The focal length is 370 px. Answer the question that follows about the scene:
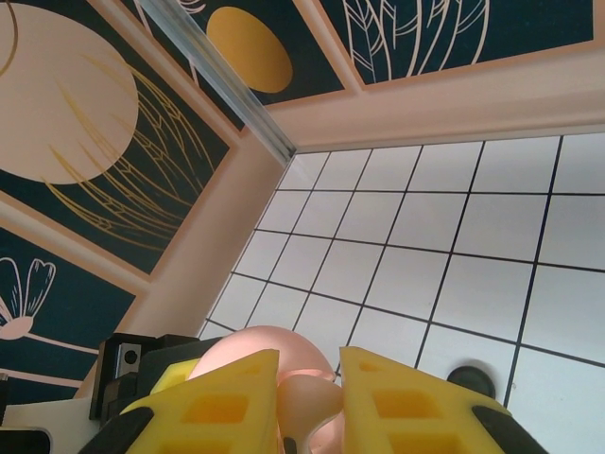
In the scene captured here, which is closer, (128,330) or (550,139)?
(550,139)

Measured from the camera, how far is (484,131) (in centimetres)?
58.1

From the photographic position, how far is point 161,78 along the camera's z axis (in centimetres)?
66.9

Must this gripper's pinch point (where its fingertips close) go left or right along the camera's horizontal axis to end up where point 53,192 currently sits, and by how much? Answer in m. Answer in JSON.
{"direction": "left", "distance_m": 0.382}

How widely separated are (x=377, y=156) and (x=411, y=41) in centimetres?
21.0

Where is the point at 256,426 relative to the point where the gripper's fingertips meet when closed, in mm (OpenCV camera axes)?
(-9, -4, -35)

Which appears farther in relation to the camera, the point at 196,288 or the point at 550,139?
the point at 196,288

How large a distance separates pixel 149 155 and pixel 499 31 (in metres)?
0.571

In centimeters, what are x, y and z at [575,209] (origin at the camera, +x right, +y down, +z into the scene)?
(32.7, -2.6, 44.3)

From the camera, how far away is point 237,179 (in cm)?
81.1

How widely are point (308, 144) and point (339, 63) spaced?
9.93 inches

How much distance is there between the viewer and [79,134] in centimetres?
58.4

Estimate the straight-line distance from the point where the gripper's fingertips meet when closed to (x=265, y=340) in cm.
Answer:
2.0

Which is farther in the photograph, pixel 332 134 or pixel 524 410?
pixel 332 134

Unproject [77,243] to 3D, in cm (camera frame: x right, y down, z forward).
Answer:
(-36.0, 2.0, 59.5)

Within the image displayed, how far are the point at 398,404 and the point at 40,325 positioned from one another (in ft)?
2.160

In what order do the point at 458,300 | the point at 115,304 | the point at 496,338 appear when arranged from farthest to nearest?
the point at 115,304 > the point at 458,300 > the point at 496,338

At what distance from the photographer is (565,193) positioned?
0.460m

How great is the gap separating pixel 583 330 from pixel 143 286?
65.1 centimetres

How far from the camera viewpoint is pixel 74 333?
23.66 inches

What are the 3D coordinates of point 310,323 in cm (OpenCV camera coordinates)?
(1.3, 14.0, 56.7)

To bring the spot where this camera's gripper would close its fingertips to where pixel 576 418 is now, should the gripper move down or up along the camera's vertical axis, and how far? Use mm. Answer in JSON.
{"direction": "down", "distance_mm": 139}

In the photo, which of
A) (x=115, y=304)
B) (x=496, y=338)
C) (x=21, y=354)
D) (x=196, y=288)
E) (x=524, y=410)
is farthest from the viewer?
(x=196, y=288)

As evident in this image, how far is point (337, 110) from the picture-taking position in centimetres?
71.4

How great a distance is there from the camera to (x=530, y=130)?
1.762 ft

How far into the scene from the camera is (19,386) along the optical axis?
0.552m
